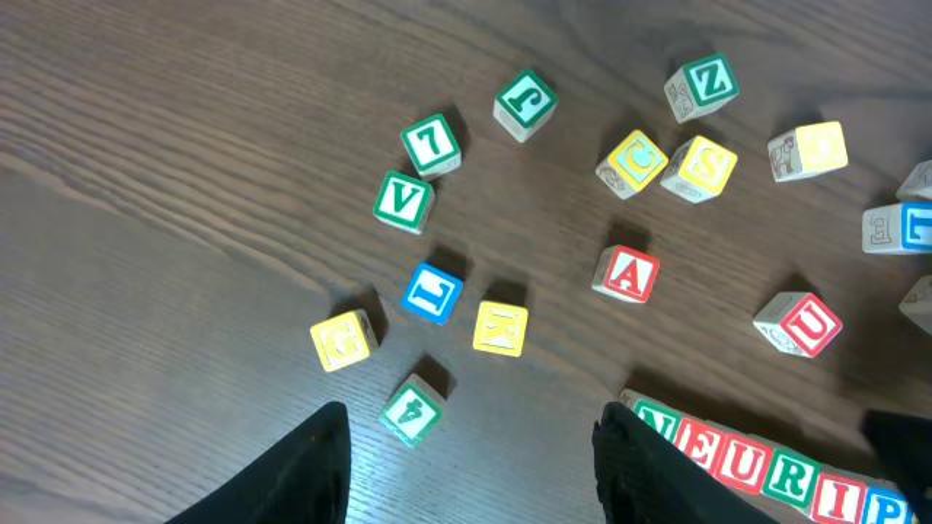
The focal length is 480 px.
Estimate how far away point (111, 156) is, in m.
0.33
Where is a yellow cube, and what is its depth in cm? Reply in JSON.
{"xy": [503, 318], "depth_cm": 29.3}
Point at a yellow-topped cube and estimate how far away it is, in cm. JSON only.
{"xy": [701, 168], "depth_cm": 29.8}
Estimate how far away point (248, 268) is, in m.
0.33
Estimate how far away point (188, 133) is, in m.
0.33
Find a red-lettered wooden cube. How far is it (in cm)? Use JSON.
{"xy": [626, 271], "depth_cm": 29.5}
